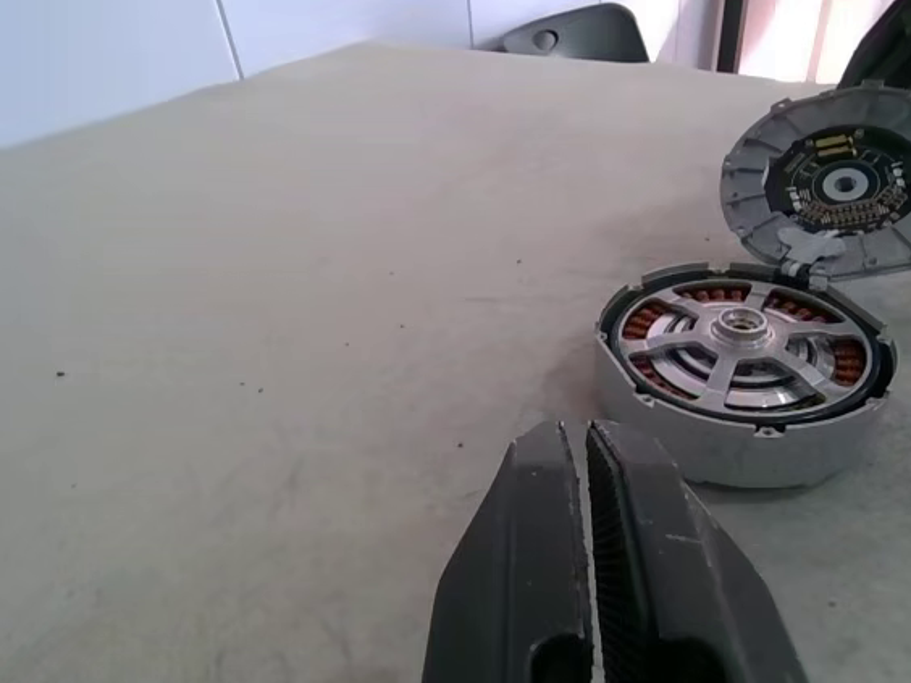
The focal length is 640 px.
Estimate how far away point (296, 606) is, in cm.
16.7
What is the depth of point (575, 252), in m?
0.32
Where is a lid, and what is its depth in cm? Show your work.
Location: (860, 183)
Edge pixels: (840, 90), (872, 273)
Apparent span = sqrt((872 - 840)^2 + (273 - 90)^2) = 186 px
Physical span: about 6.9 cm
Distance from the camera = focal length * physical span / apparent span = 640 * 6.9 / 186 = 23.7 cm
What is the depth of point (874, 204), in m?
0.23
